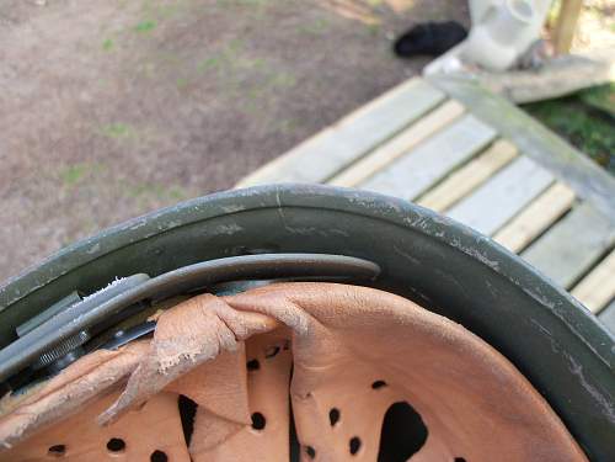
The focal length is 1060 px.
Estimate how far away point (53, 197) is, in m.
2.50
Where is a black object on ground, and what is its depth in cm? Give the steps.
Location: (429, 40)
Endpoints: (394, 48), (465, 30)
Span in pixels = √((465 − 394)² + (48 − 30)²) = 73 px
Actual span ≈ 20.0 cm
Depth = focal length × actual span / span in pixels = 1060 × 20.0 / 73 = 290.4 cm
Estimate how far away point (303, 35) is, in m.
2.91
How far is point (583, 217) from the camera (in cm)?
237.6
